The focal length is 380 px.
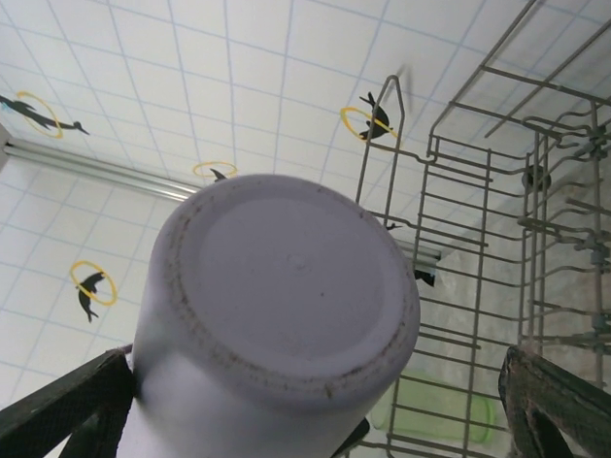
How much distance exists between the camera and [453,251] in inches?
29.13

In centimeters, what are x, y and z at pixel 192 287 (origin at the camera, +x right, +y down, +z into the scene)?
(-2.1, 1.1, 7.0)

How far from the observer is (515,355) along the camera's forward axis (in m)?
0.087

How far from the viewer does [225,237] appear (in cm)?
7.8

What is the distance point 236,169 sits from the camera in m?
0.723

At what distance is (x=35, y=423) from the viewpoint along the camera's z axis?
0.064 metres

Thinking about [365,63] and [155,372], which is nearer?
[155,372]

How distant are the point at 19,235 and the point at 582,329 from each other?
935 millimetres

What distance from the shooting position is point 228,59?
0.484 m

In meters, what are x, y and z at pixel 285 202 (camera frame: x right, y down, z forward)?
(-0.005, -0.006, 0.089)

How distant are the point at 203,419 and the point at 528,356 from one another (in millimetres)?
71

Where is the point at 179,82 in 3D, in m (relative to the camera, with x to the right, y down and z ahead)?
(-0.181, -0.209, 0.544)

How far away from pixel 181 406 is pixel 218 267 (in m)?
0.029

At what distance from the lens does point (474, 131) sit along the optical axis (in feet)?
1.623

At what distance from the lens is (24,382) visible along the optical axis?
0.667m

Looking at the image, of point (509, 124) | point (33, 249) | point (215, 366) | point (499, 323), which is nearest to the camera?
point (215, 366)

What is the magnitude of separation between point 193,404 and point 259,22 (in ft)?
1.452

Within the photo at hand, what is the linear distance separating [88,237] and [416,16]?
28.35 inches

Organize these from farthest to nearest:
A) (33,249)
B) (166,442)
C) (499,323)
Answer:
(33,249)
(499,323)
(166,442)

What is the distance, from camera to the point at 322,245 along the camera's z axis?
0.085 metres

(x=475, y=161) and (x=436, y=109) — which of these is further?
(x=475, y=161)

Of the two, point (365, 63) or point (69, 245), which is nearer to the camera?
point (365, 63)

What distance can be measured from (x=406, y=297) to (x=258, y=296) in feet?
0.107
